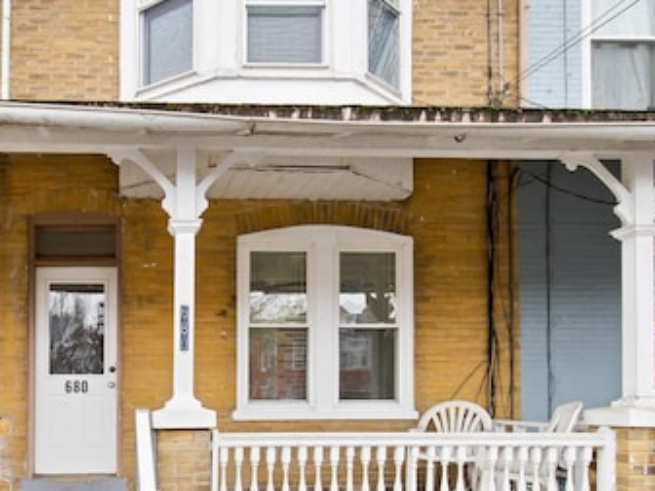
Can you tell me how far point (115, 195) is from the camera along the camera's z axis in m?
7.27

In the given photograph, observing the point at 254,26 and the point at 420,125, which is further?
the point at 254,26

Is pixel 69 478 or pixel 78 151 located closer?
pixel 78 151

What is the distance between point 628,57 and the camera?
792 centimetres

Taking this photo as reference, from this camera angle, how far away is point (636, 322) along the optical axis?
18.2 ft

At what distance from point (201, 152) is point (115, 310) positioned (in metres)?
2.54

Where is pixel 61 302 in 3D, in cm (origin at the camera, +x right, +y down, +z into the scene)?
(-253, 55, 743)

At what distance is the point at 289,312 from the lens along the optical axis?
738 centimetres

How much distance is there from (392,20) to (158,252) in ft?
10.1

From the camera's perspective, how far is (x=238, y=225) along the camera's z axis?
7.34 meters

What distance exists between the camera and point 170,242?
23.9 feet

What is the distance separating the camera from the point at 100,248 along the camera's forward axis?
24.6ft

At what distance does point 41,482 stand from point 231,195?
3101 mm

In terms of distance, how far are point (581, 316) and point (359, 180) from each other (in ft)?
8.28

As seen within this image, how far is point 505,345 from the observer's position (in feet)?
24.3

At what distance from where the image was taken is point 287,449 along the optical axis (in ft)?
17.4

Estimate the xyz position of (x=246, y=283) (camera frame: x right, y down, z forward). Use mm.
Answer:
(-748, 354, 7266)

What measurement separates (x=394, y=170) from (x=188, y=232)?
221 centimetres

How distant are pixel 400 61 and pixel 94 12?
2910 millimetres

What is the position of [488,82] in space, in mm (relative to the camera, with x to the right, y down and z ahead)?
(1537, -1548, 7773)
